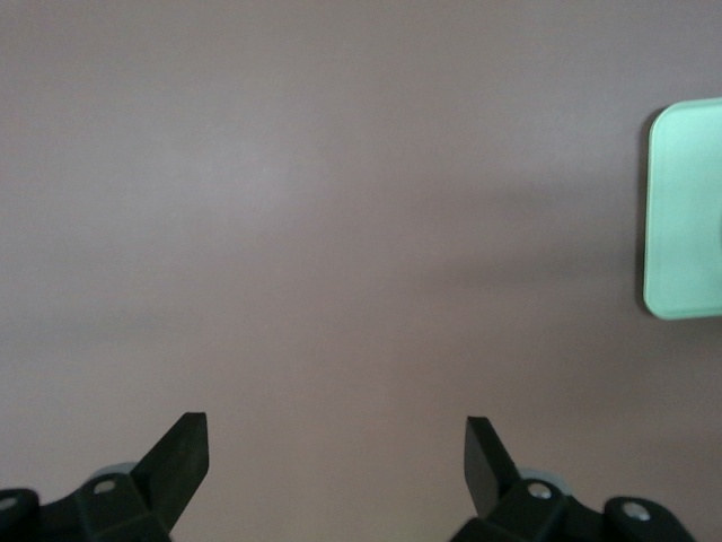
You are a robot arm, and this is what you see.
Q1. Any idea how far the tray @ 686,213 is from the point at 196,318?
A1. 25.6 inches

Q2. What distance separates the point at 430,334 from the camera?
A2. 23.1 inches

Q3. Of the two, the point at 447,19 and the point at 702,378, which is closest to the camera?
A3. the point at 447,19

